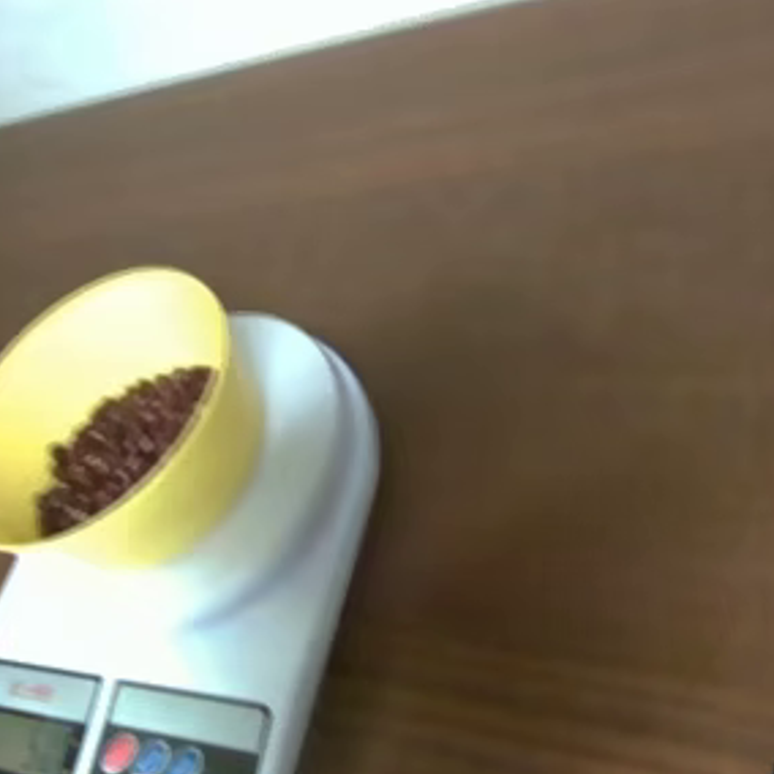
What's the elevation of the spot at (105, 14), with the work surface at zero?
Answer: Its height is 6.0 cm.
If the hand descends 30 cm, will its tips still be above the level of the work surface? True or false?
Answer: False
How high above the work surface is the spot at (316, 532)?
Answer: It's 2.5 cm up.
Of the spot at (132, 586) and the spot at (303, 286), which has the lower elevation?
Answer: It's the spot at (303, 286).
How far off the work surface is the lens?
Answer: The camera is at 27.1 cm.
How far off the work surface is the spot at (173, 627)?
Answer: Its height is 2.8 cm.
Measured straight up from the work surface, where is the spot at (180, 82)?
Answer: Its height is 0.0 cm.
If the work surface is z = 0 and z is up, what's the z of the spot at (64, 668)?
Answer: It's 2.3 cm up.
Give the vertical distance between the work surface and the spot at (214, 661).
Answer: Its height is 2.3 cm.
